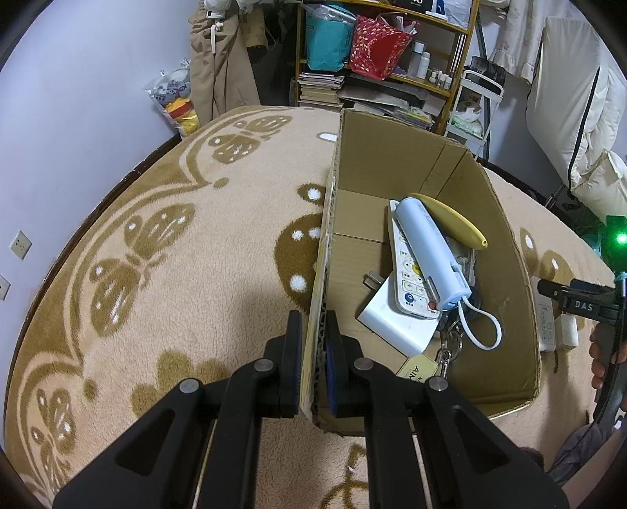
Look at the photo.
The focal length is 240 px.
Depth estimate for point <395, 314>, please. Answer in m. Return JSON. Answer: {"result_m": 0.179}
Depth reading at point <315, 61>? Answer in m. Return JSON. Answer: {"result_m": 0.754}
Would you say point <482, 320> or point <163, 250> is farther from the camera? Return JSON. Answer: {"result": "point <163, 250>"}
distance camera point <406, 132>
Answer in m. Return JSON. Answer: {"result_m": 0.205}
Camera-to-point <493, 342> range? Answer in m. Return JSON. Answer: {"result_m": 0.138}
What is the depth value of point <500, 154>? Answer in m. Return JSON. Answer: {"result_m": 0.991}
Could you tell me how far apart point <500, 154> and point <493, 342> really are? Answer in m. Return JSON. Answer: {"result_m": 1.448}
